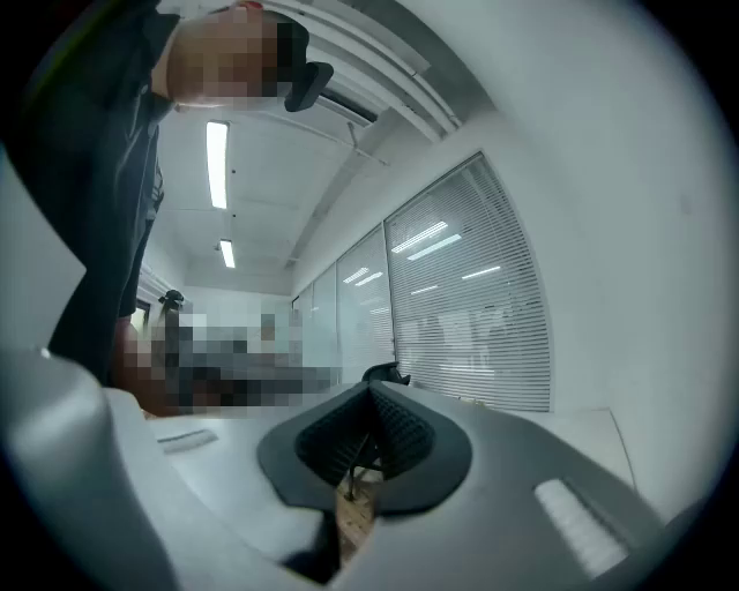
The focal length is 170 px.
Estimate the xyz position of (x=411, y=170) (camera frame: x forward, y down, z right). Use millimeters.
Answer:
(1559, -1284, 434)

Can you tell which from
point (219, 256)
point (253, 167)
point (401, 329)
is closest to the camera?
point (401, 329)

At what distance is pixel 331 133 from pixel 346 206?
44.79 inches

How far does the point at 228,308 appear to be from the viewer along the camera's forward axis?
4.077 m

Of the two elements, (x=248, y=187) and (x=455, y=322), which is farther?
(x=248, y=187)

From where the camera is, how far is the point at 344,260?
2.582 m

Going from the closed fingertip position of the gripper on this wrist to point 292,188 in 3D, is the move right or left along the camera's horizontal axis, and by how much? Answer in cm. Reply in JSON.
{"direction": "left", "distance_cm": 132.8}

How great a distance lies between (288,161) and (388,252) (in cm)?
211.4

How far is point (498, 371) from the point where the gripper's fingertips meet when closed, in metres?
1.143

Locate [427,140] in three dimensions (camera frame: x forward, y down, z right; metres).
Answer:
(1.389, -1.574, 0.593)

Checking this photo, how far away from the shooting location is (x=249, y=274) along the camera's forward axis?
4.725 metres

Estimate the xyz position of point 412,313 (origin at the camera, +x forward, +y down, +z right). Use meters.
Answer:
(1.442, 0.166, 0.364)

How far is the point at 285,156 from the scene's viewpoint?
1.995 metres

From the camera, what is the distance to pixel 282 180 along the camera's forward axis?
2.398 metres

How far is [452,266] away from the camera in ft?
3.899

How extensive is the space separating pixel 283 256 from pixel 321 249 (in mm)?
2054

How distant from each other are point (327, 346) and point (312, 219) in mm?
2689

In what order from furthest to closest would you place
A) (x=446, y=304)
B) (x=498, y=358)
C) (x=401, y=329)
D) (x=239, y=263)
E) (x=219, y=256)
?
(x=239, y=263), (x=219, y=256), (x=401, y=329), (x=446, y=304), (x=498, y=358)

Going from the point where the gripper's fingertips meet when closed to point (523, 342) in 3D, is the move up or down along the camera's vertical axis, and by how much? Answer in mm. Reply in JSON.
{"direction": "down", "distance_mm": 216}

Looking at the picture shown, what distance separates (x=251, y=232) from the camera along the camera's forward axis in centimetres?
346.8

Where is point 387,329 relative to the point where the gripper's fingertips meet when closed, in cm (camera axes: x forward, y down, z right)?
(155.3, 29.4, 17.7)

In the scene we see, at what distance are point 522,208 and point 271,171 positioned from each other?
3.156m

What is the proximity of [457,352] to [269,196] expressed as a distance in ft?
11.834

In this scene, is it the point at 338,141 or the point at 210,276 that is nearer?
the point at 338,141

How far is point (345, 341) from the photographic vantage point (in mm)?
2315

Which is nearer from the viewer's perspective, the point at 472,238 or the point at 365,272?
the point at 472,238

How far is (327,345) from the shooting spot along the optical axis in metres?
2.725
